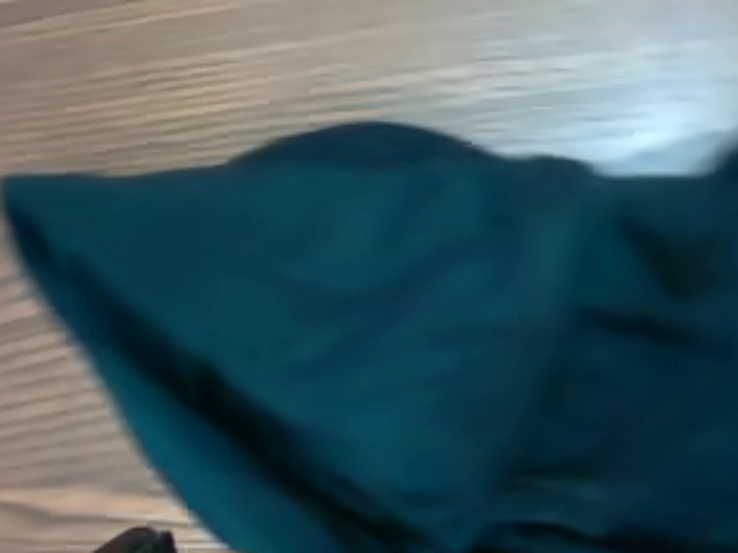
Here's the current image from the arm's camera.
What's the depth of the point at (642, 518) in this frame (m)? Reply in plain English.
It's about 0.289 meters away.
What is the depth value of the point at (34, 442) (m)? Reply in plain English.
The point at (34, 442) sits about 0.371 meters away.
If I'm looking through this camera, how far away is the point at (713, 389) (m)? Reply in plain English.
Looks like 0.282 meters.
